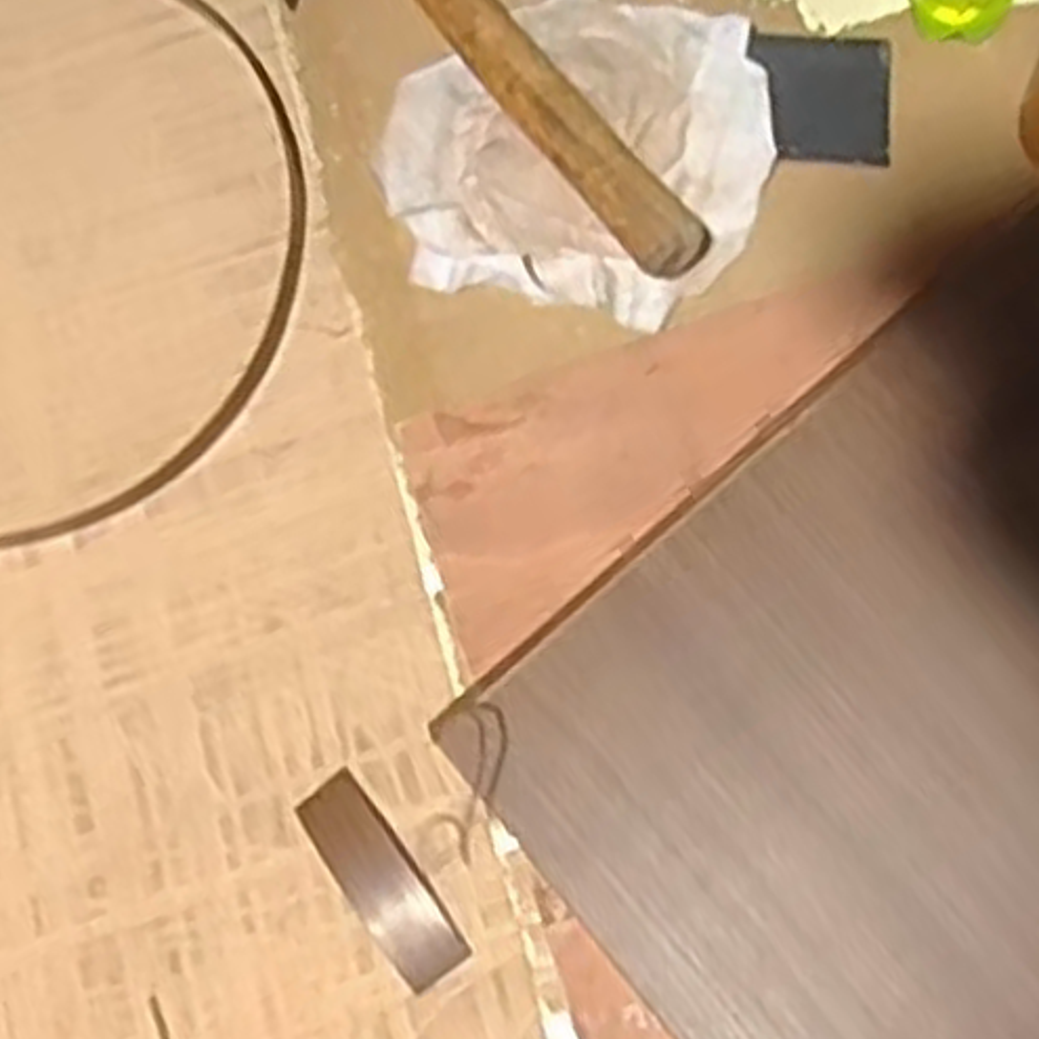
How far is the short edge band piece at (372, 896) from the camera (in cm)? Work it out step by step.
Edge pixels: (318, 785), (446, 976)
Actual size ~ 10.4 cm
Size in pixels = sqrt((446 - 318)**2 + (976 - 785)**2) = 230 px
Focal length ~ 1380 px
Depth = focal length * actual size / size in pixels = 1380 * 10.4 / 230 = 62.4 cm
